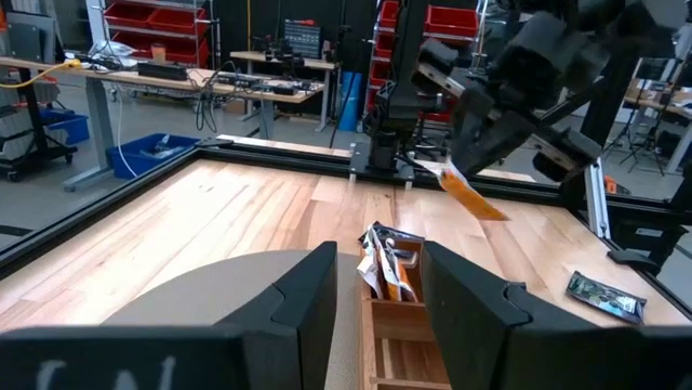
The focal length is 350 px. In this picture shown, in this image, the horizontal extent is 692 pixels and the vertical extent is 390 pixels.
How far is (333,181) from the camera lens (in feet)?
2.162

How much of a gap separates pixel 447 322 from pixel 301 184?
1.823 feet

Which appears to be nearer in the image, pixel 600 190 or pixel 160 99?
pixel 600 190

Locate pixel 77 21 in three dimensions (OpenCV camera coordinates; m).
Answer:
(-3.458, -2.250, 4.411)

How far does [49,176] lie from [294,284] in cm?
305.2

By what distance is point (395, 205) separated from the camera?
592 mm

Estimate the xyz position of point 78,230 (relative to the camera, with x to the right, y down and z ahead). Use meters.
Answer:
(-0.320, 0.038, 0.410)

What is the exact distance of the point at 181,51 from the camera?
3.960 metres

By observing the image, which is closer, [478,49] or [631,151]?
[478,49]

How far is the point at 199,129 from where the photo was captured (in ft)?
10.691

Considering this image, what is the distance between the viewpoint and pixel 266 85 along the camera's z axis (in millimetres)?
2041

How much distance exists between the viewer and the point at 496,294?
2.73 inches

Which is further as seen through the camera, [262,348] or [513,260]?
[513,260]

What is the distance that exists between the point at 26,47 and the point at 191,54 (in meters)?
2.175

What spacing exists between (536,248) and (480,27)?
13.170ft

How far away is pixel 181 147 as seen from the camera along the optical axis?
2.783m

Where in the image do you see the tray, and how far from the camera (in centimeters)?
(402, 321), 29.7 centimeters

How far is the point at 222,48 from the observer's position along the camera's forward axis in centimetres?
424.9
